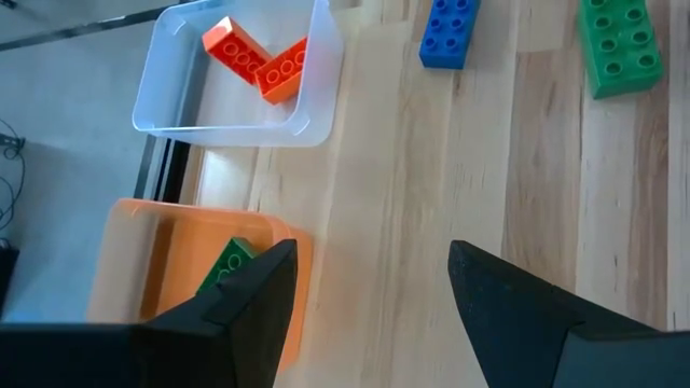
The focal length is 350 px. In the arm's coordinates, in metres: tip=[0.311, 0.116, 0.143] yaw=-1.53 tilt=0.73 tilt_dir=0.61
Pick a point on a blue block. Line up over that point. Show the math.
Blue block: pixel (444, 47)
Spot straight below the gripper: (457, 272)
Offset right in the picture ≈ 0.008 m, ignoring height (the point only appears left of the landing spot because of the viewpoint)
Offset up in the picture ≈ 0.162 m
Picture right, in the arm's axes = (cos(yaw), sin(yaw)) = (cos(-1.53), sin(-1.53)) = (0.041, -0.999)
Picture up, in the arm's axes = (-sin(yaw), cos(yaw)) = (0.999, 0.041)
Move = offset right · picture right + offset up · picture up = 0.008 · (0.041, -0.999) + 0.162 · (0.999, 0.041) = (0.162, -0.001) m
Goal = tip + move = (0.311, 0.116) + (0.162, -0.001) = (0.473, 0.115) m
Length of the move = √(0.162² + (-0.001)²) = 0.162 m
Lined up already (within 0.02 m)? 0.162 ≥ 0.02, so no
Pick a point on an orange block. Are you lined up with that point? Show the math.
Orange block: pixel (231, 46)
Spot straight below the gripper: (457, 272)
Offset right in the picture ≈ -0.169 m
Offset up in the picture ≈ 0.197 m
Picture right, in the arm's axes = (cos(yaw), sin(yaw)) = (cos(-1.53), sin(-1.53)) = (0.041, -0.999)
Picture up, in the arm's axes = (-sin(yaw), cos(yaw)) = (0.999, 0.041)
Move = offset right · picture right + offset up · picture up = -0.169 · (0.041, -0.999) + 0.197 · (0.999, 0.041) = (0.190, 0.177) m
Goal = tip + move = (0.311, 0.116) + (0.190, 0.177) = (0.501, 0.293) m
Length of the move = √(0.190² + 0.177²) = 0.260 m
Lined up (within 0.02 m)? 0.260 ≥ 0.02, so no
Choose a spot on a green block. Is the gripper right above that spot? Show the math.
Green block: pixel (621, 54)
Spot straight below the gripper: (457, 272)
Offset right in the picture ≈ 0.110 m
Offset up in the picture ≈ 0.127 m
Picture right, in the arm's axes = (cos(yaw), sin(yaw)) = (cos(-1.53), sin(-1.53)) = (0.041, -0.999)
Picture up, in the arm's axes = (-sin(yaw), cos(yaw)) = (0.999, 0.041)
Move = offset right · picture right + offset up · picture up = 0.110 · (0.041, -0.999) + 0.127 · (0.999, 0.041) = (0.131, -0.105) m
Goal = tip + move = (0.311, 0.116) + (0.131, -0.105) = (0.442, 0.011) m
Length of the move = √(0.131² + (-0.105)²) = 0.168 m
Lined up (within 0.02 m)? 0.168 ≥ 0.02, so no
